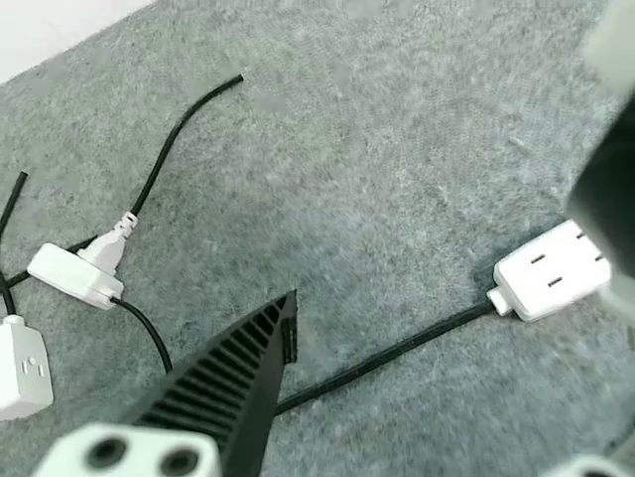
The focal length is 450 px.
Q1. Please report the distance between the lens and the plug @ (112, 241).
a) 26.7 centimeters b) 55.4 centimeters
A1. a

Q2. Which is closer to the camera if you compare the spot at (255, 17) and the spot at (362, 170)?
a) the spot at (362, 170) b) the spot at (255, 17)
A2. a

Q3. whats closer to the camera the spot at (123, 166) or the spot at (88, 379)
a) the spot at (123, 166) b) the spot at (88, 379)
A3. b

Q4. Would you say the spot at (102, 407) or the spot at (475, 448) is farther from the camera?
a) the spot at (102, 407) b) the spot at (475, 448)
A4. a

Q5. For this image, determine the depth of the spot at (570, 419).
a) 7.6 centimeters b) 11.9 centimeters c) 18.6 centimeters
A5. c

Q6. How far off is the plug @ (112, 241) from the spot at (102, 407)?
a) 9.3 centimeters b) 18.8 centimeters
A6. a

